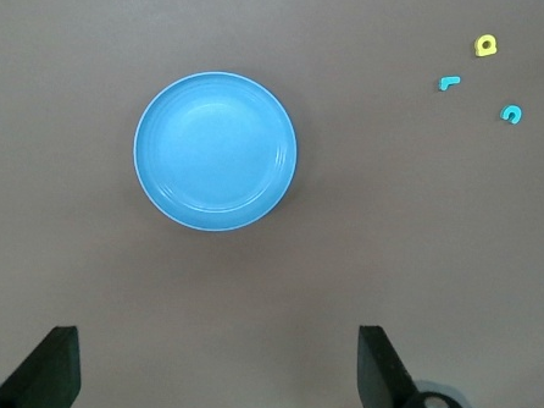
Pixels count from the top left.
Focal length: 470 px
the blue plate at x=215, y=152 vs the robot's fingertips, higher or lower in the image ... Higher
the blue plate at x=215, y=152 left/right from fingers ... Left by 3.4 centimeters
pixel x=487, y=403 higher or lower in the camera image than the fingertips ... Lower
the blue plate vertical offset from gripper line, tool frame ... Up by 3.0 centimeters
